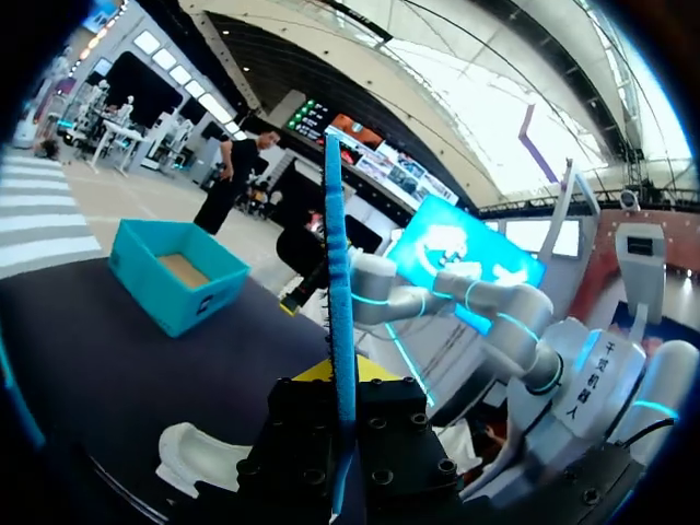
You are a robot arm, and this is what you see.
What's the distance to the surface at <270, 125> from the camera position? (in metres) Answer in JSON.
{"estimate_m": 6.012}
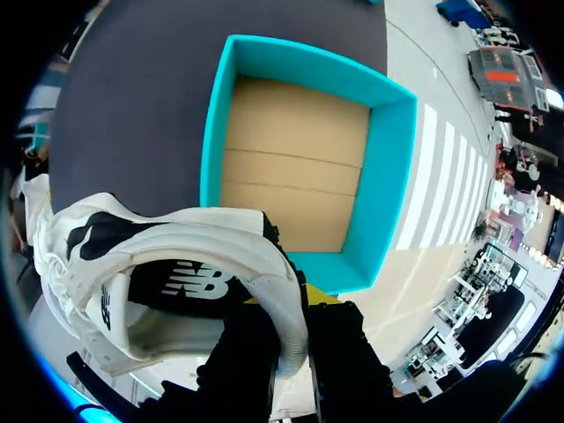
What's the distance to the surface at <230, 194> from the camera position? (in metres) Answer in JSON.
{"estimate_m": 0.337}
